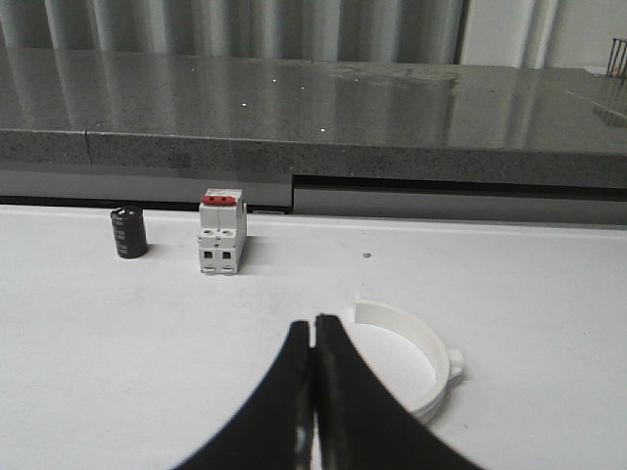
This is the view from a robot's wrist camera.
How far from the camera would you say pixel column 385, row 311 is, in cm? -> 40.1
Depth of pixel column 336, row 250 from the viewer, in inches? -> 20.6
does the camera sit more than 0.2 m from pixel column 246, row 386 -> yes
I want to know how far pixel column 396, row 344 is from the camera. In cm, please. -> 39.1
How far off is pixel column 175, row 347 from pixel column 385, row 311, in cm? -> 17.1
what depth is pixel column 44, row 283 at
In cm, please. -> 45.3
